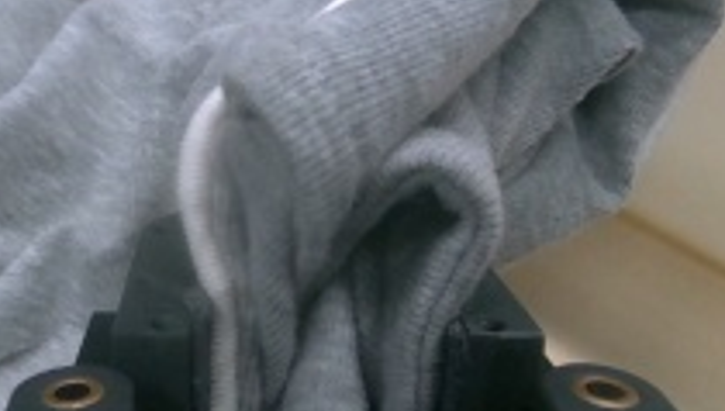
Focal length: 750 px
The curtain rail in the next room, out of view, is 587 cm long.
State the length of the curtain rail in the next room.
The curtain rail is 587 cm long.
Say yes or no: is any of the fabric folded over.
Yes, it is.
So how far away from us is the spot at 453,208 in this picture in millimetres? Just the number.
84
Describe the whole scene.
A close-up shows grey knit fabric, partly ribbed, bunched and folded between the two dark jaws of a gripper. Each jaw has a round brass-coloured fitting near the bottom of the picture. A plain beige or tan surface is visible on the right.
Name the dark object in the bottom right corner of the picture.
Part of the gripper
